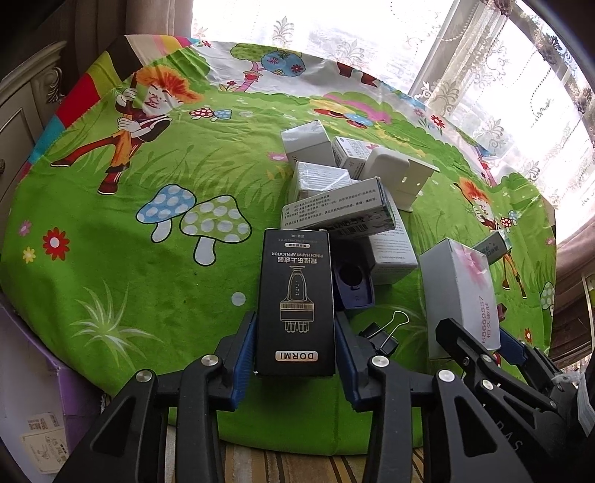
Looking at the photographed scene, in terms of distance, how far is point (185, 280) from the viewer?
0.146 metres

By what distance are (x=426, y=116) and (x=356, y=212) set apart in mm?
511

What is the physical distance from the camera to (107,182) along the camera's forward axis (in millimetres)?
170

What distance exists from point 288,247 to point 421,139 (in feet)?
1.435

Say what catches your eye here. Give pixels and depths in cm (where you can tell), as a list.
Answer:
- black binder clip [383,338]: 13.8 cm
- purple carton [34,409]
- white bracket [402,175]: 18.8 cm
- black DORMI box [296,297]: 11.5 cm
- green cartoon cloth [112,230]: 14.6 cm

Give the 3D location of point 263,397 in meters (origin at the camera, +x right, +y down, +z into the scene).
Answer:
(-0.018, 0.086, 0.121)

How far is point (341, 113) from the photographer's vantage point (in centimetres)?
34.5

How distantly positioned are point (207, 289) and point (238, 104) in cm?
29.9

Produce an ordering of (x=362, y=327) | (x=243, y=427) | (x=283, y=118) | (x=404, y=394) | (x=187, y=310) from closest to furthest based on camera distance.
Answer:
(x=404, y=394)
(x=243, y=427)
(x=187, y=310)
(x=362, y=327)
(x=283, y=118)

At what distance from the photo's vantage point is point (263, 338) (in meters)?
0.104

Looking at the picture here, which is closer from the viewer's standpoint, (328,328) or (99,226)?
(328,328)

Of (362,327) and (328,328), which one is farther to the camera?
(362,327)

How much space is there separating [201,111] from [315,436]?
1.256 ft

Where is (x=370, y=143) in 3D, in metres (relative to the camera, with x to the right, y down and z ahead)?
(0.086, -0.126, 0.224)

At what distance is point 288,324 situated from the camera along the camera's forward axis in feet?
0.355

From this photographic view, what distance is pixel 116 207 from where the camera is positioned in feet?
0.519

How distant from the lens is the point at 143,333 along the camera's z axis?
0.121 metres

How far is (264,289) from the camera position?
0.382ft
